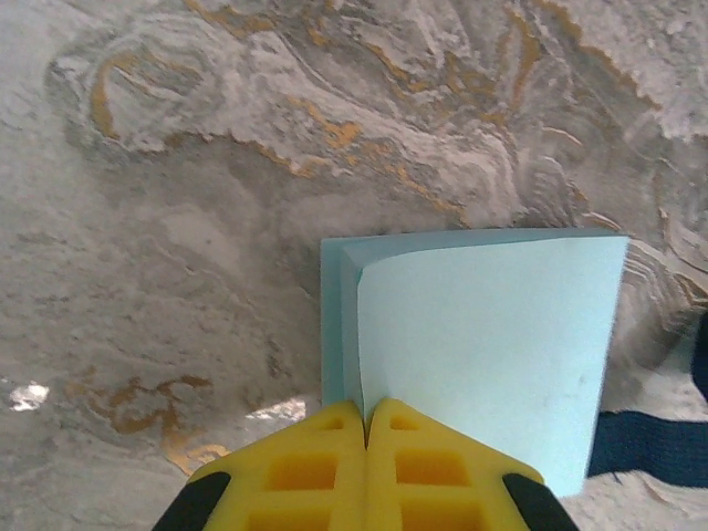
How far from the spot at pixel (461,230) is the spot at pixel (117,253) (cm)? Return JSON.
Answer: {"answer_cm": 7.5}
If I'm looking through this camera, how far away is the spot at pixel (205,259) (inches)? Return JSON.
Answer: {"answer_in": 3.4}
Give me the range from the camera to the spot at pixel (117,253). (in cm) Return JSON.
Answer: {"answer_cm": 8.1}
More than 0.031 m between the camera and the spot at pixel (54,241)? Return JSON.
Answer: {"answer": true}
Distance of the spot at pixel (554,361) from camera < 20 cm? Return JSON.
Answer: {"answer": true}
